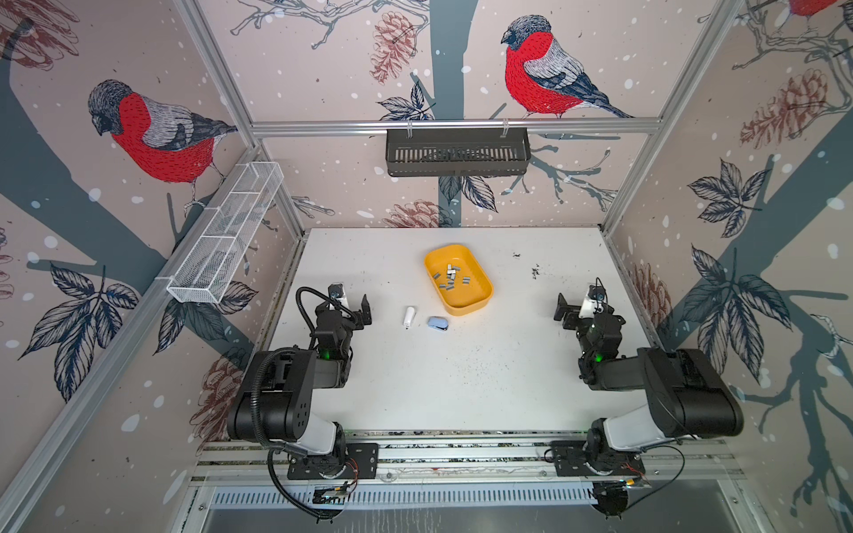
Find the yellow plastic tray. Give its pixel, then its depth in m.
(462, 284), 1.078 m
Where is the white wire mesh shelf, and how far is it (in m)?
(205, 272), 0.719 m
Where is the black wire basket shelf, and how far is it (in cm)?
(420, 154), 108.1 cm
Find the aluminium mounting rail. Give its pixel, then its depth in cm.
(497, 468), 74.3 cm
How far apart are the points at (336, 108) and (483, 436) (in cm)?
96.4
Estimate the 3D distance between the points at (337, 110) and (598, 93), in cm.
73.3
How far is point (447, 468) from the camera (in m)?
0.74
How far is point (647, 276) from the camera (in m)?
1.03
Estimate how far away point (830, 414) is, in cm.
54.8
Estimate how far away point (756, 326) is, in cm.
66.7
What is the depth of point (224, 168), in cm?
87.5
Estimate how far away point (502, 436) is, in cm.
80.6
